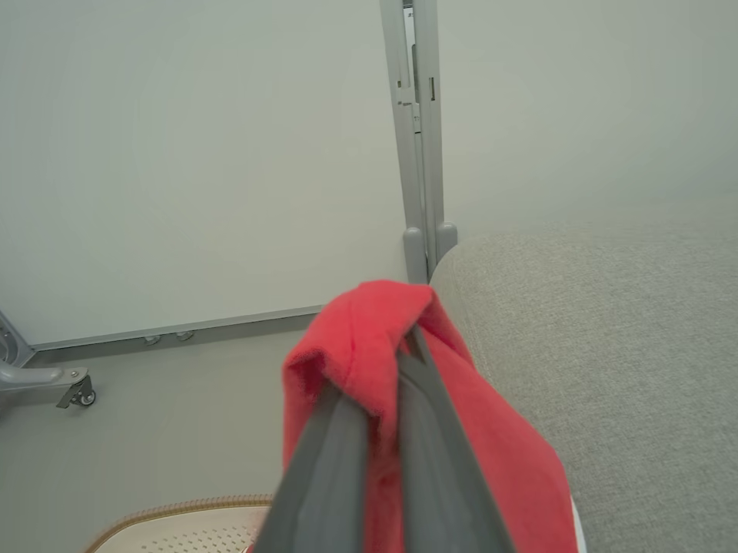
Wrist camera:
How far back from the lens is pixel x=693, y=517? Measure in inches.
7.3 inches.

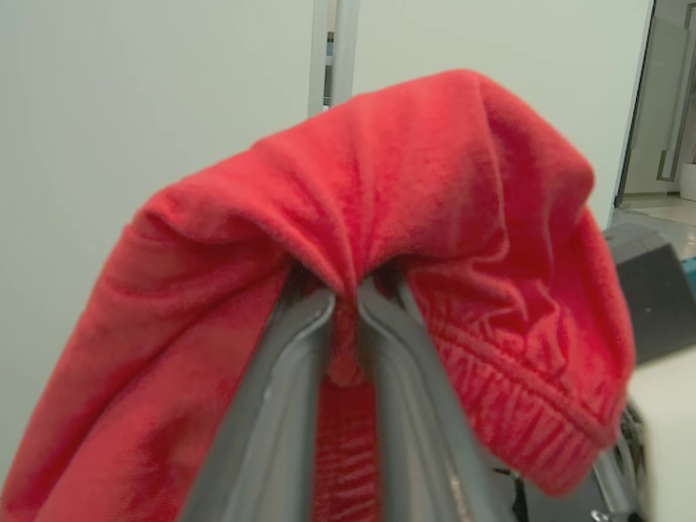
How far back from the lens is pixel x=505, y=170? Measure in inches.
3.7 inches.

